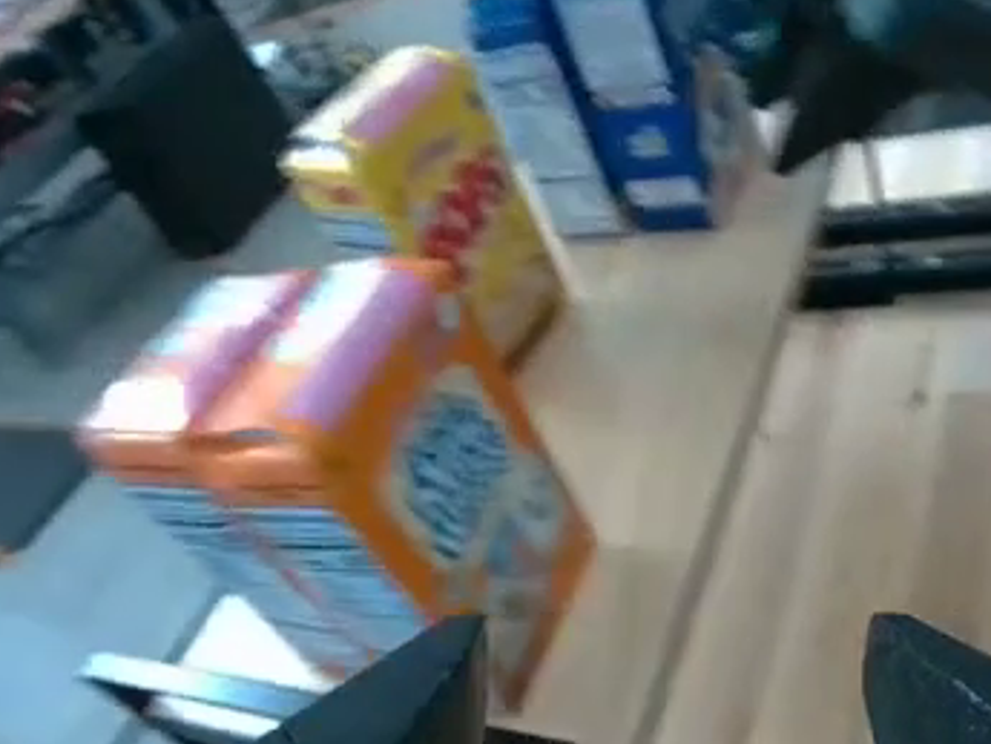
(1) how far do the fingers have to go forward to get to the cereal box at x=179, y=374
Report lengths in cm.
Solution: ~15.2 cm
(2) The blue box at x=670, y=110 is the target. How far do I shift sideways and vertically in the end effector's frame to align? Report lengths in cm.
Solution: 1.7 cm right, 7.5 cm up
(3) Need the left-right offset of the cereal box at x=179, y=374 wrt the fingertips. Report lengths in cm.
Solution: 12.6 cm left
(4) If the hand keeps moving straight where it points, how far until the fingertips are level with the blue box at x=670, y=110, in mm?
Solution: ~329 mm
